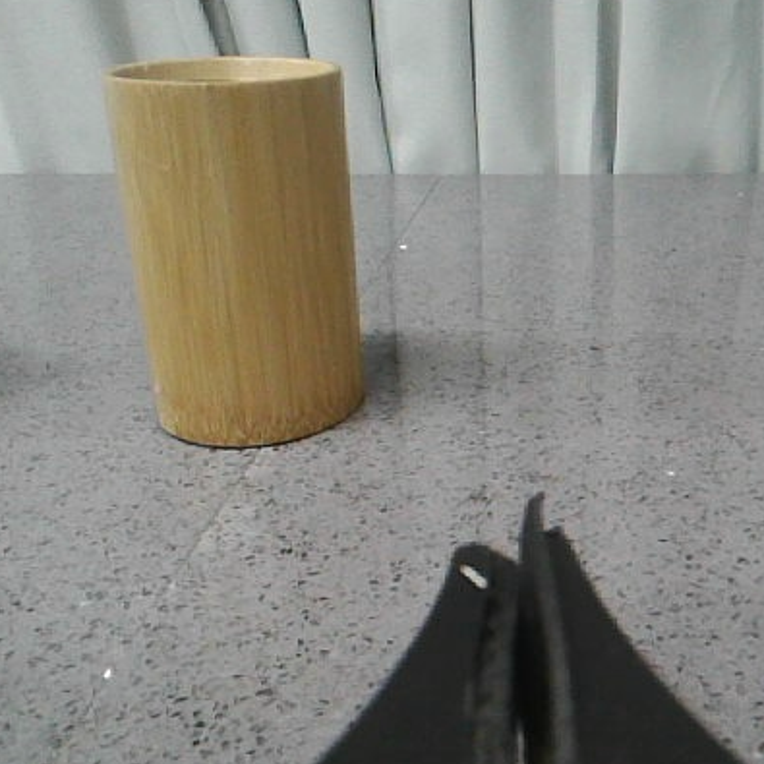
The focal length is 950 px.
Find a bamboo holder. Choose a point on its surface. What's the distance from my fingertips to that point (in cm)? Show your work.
Where the fingertips would meet: pixel (521, 614), depth ≈ 11.7 cm
Bamboo holder: pixel (229, 142), depth ≈ 30.8 cm
Forward = object depth - fingertip depth = 30.8 - 11.7 = 19.1 cm
Right of the fingertips ≈ -8.9 cm
Down from the fingertips ≈ -10.0 cm
Straight-line distance = √(forward² + right² + down²) = √(19.1² + (-8.9)² + (-10.0)²) = 23.3 cm
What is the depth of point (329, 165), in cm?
33.4
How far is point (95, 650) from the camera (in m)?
0.25
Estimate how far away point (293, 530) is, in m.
0.30
